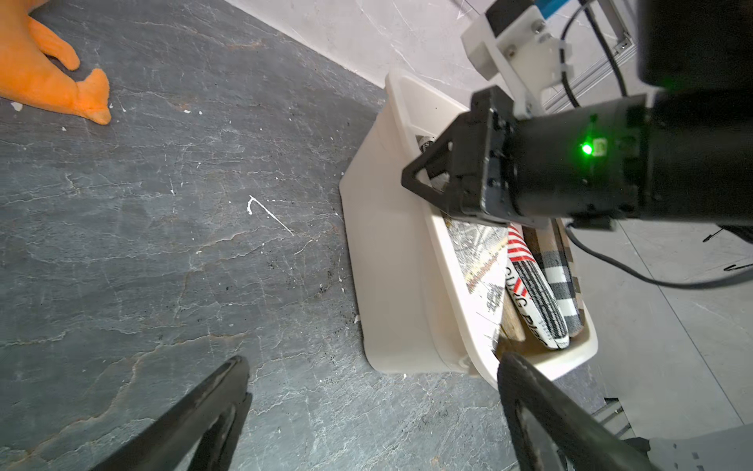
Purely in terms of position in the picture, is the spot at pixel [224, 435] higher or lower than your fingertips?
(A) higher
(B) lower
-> (B)
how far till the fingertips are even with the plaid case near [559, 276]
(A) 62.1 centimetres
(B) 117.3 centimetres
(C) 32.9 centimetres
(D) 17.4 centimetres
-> (D)
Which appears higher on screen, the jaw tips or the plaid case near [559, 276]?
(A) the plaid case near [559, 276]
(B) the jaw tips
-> (A)
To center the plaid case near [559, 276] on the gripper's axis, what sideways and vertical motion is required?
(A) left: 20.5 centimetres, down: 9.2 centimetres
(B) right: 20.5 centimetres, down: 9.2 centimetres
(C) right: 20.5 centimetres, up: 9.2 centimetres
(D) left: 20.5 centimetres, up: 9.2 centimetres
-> (B)
